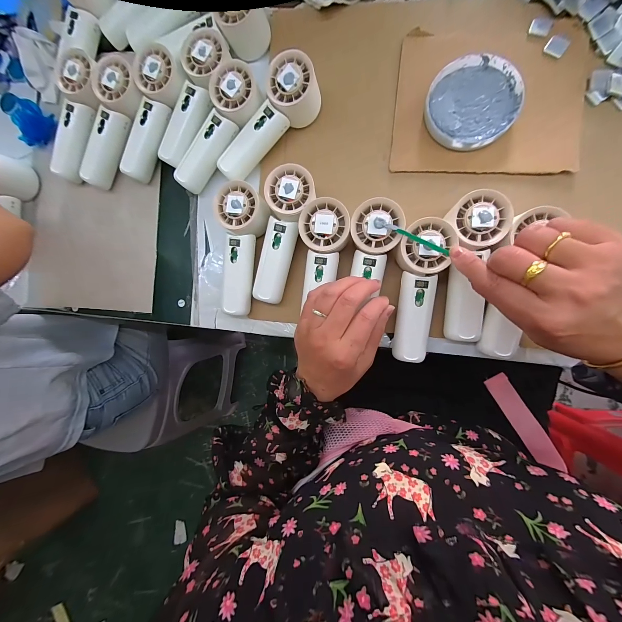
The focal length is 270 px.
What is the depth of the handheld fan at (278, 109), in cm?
33.0
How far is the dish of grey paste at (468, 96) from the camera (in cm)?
31.4
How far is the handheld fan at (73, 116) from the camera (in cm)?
36.6
